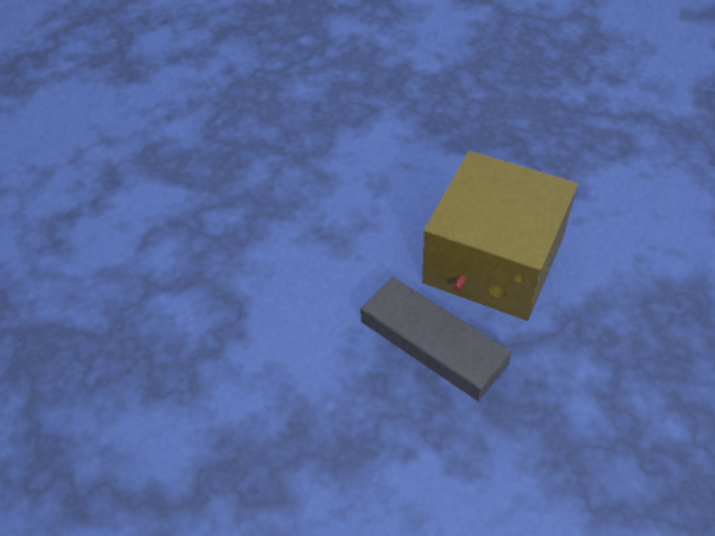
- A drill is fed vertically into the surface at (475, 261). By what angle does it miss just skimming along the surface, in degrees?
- 0 degrees.
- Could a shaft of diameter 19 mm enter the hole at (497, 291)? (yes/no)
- No.
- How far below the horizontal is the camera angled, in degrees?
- 53 degrees.
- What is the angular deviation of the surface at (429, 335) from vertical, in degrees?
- 90 degrees.
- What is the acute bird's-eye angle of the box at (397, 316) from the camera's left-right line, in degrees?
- 40 degrees.
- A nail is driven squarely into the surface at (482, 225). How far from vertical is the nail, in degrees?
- 0 degrees.
